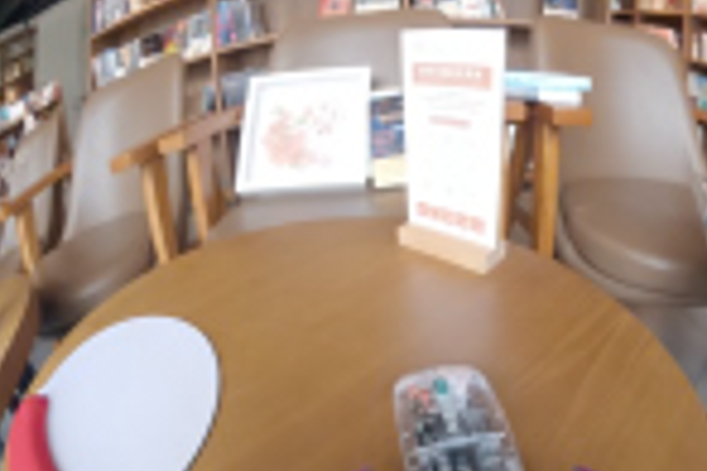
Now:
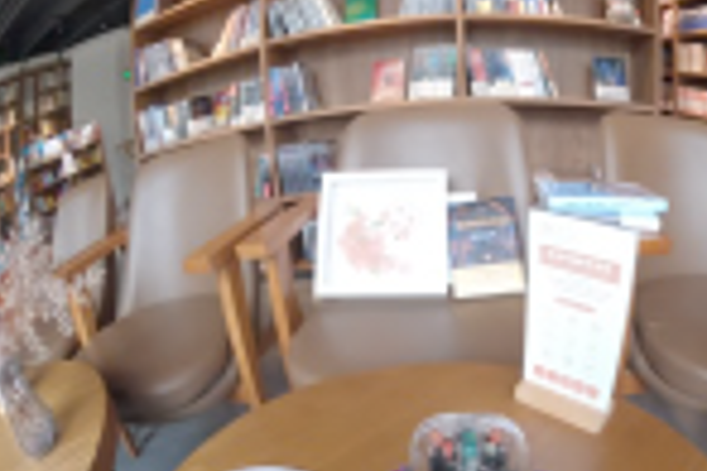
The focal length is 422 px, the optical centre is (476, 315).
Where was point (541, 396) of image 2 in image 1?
[426, 238]
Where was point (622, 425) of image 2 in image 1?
[517, 268]
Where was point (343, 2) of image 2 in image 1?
out of view
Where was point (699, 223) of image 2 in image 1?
[639, 124]
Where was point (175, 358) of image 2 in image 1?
[102, 264]
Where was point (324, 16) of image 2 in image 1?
out of view
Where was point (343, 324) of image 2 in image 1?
[259, 215]
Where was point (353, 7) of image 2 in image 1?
out of view
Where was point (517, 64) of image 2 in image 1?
out of view
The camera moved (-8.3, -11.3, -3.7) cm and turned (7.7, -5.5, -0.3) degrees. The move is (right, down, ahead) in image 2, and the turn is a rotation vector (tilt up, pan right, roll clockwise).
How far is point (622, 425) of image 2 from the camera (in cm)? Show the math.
In image 1: (517, 268)
Lens distortion: too large to triangulate
Estimated depth ~ 44.0 cm
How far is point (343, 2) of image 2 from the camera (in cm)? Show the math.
In image 1: out of view, so can't triangulate
Estimated depth ~ 155.1 cm
